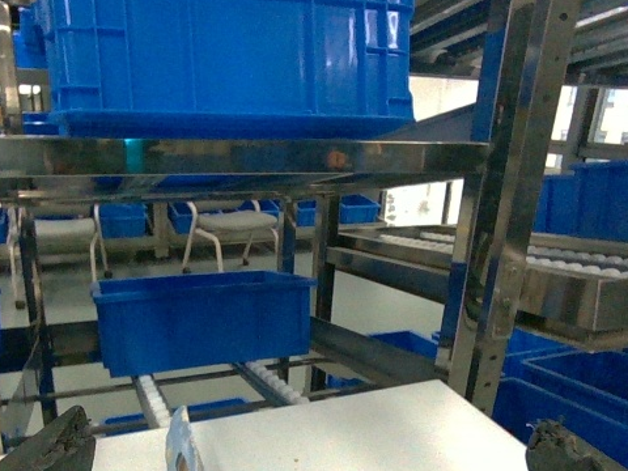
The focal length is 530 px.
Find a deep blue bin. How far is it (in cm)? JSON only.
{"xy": [152, 335], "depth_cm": 106.8}
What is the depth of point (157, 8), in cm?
51.7
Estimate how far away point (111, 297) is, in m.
1.023
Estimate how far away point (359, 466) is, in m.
0.604
